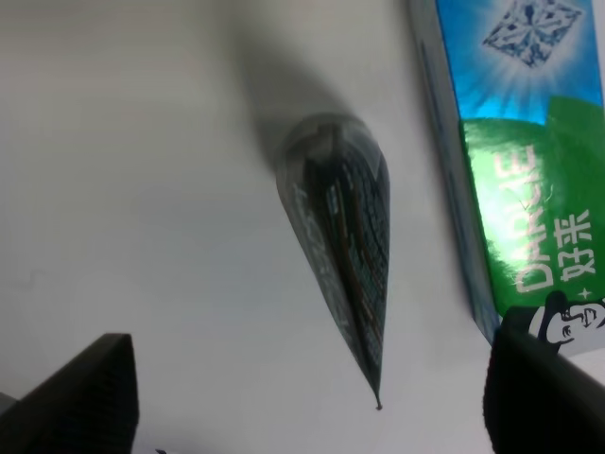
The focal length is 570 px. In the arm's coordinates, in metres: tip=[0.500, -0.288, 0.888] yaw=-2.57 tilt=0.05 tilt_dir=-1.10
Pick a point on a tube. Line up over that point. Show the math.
Tube: pixel (345, 237)
Where the gripper would land: (314, 277)
Gap right in the picture ≈ 0.009 m
Gap up in the picture ≈ 0.012 m
Picture right, in the arm's axes = (cos(yaw), sin(yaw)) = (cos(-2.57), sin(-2.57)) = (-0.841, -0.541)
Picture up, in the arm's axes = (-sin(yaw), cos(yaw)) = (0.541, -0.841)
Move = gap right * picture right + gap up * picture up = 0.009 * (-0.841, -0.541) + 0.012 * (0.541, -0.841) = (-0.001, -0.015) m
Goal = tip + move = (0.500, -0.288) + (-0.001, -0.015) = (0.499, -0.303) m
Distance to move = sqrt((-0.001)^2 + (-0.015)^2) = 0.015 m
Lined up to begin with (within 0.02 m)? 0.015 < 0.02, so yes
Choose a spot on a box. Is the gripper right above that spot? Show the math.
Box: pixel (510, 142)
Where the gripper would land: (314, 277)
Gap right in the picture ≈ 0.078 m
Gap up in the picture ≈ 0.025 m
Picture right, in the arm's axes = (cos(yaw), sin(yaw)) = (cos(-2.57), sin(-2.57)) = (-0.841, -0.541)
Picture up, in the arm's axes = (-sin(yaw), cos(yaw)) = (0.541, -0.841)
Move = gap right * picture right + gap up * picture up = 0.078 * (-0.841, -0.541) + 0.025 * (0.541, -0.841) = (-0.052, -0.063) m
Goal = tip + move = (0.500, -0.288) + (-0.052, -0.063) = (0.448, -0.351) m
Distance to move = sqrt((-0.052)^2 + (-0.063)^2) = 0.082 m
Lined up (within 0.02 m)? 0.082 >= 0.02, so no
